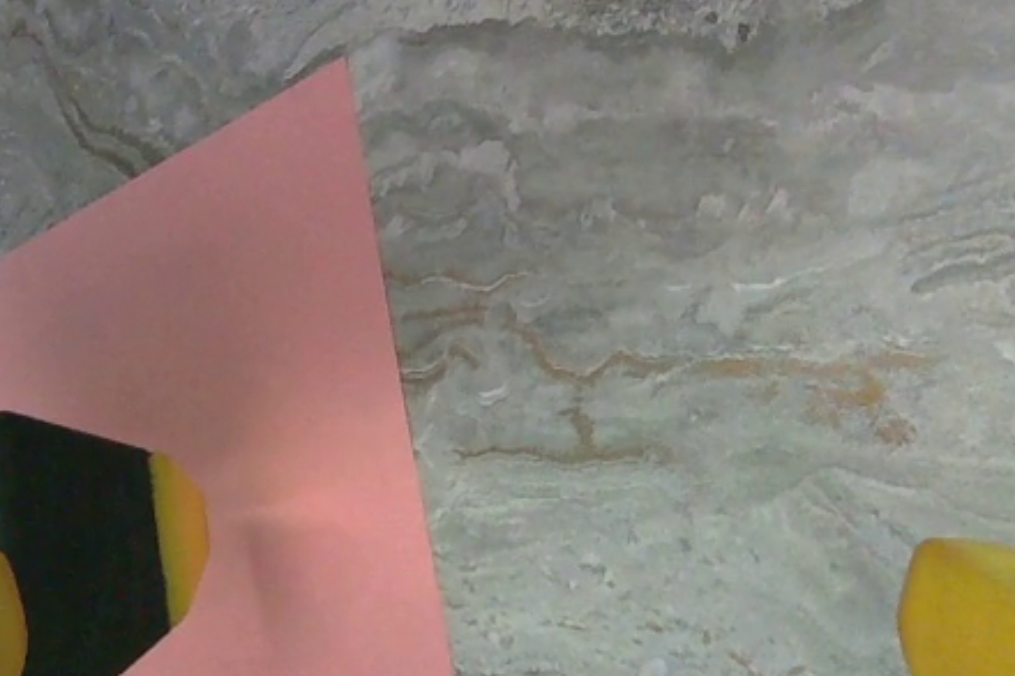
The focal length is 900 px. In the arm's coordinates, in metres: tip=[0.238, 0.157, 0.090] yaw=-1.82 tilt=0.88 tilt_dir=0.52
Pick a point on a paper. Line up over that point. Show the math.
Paper: at (201, 319)
Where the gripper would land: (750, 504)
Offset right in the picture ≈ -0.147 m
Offset up in the picture ≈ 0.040 m
Picture right, in the arm's axes = (cos(yaw), sin(yaw)) = (cos(-1.82), sin(-1.82)) = (-0.247, -0.969)
Picture up, in the arm's axes = (-sin(yaw), cos(yaw)) = (0.969, -0.247)
Move = offset right * picture right + offset up * picture up = -0.147 * (-0.247, -0.969) + 0.040 * (0.969, -0.247) = (0.075, 0.133) m
Target = tip + move = (0.238, 0.157) + (0.075, 0.133) = (0.313, 0.290) m
Length of the move = sqrt(0.075^2 + 0.133^2) = 0.153 m
Already lined up (within 0.02 m)? 0.153 >= 0.02, so no
